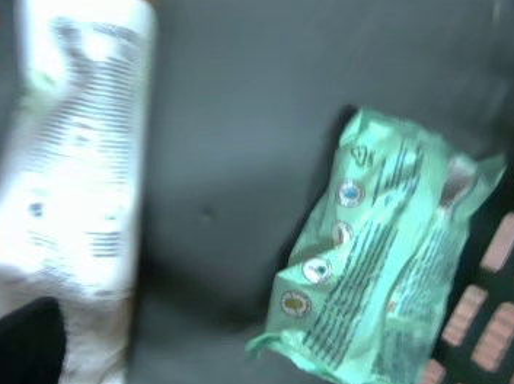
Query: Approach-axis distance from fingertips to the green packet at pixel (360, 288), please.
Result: 7 cm
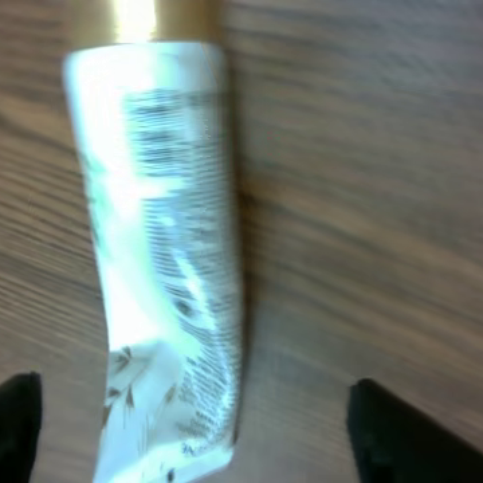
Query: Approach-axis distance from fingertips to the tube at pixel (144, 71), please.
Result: 7 cm
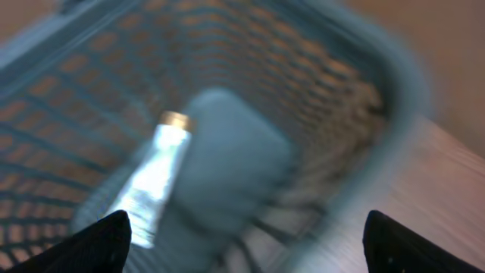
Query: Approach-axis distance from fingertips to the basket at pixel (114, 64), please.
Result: 21 cm
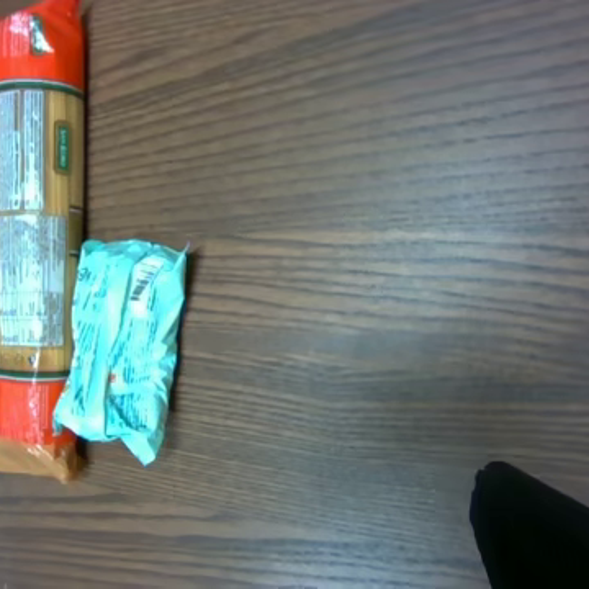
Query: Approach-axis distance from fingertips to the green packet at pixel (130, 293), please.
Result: 21 cm
